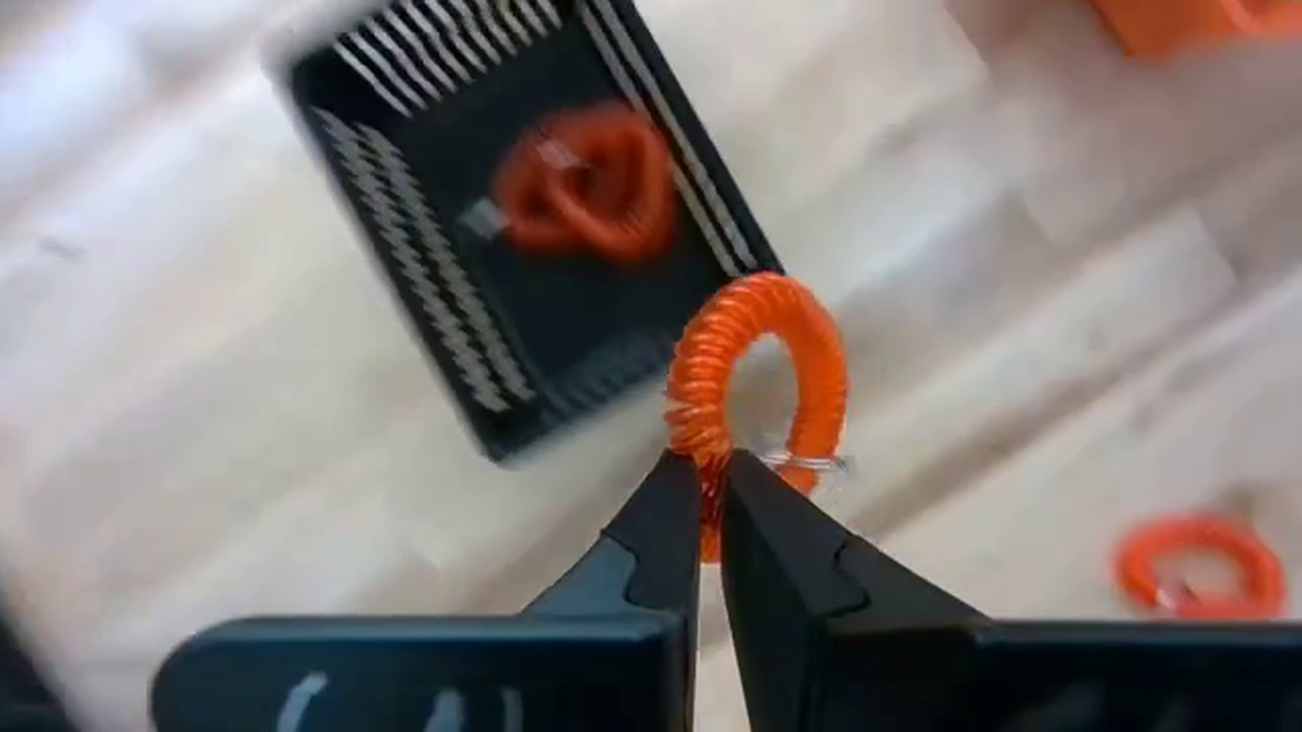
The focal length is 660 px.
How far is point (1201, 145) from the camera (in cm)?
24.8
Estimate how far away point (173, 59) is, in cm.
27.4
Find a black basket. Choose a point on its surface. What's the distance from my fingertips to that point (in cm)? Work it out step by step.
Where the fingertips would meet: pixel (716, 487), depth ~ 11.0 cm
Black basket: pixel (489, 242), depth ~ 26.5 cm
Ahead = object depth - fingertip depth = 26.5 - 11.0 = 15.5 cm
Right of the fingertips ~ -7.7 cm
Down from the fingertips ~ -7.1 cm
Distance = sqrt(ahead**2 + right**2 + down**2) = sqrt(15.5**2 + (-7.7)**2 + (-7.1)**2) = 18.7 cm
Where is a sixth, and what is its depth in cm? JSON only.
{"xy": [757, 377], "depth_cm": 26.4}
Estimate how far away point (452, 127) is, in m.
0.264
